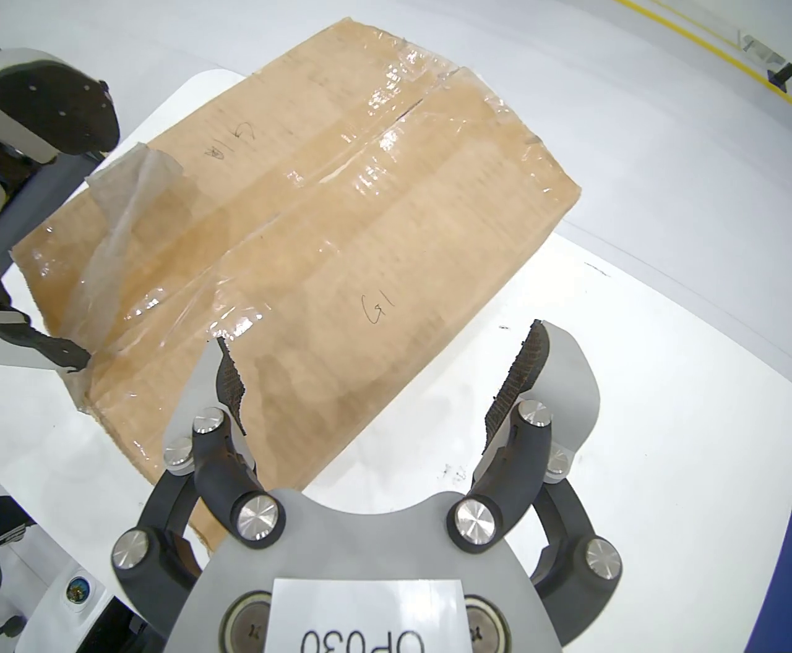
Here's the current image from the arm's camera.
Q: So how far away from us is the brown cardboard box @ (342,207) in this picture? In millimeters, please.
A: 180 mm
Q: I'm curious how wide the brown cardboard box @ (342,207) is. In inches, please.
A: 12.3 in
